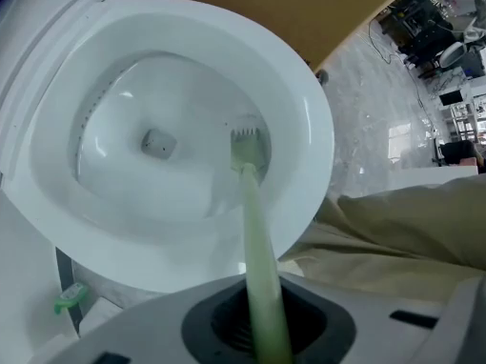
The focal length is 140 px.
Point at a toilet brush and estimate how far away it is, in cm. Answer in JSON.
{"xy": [254, 237], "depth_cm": 10.4}
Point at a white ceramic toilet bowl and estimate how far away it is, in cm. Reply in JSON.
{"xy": [310, 123], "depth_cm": 12.7}
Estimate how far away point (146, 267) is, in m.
0.10
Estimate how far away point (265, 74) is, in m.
0.12
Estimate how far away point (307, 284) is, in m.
0.08
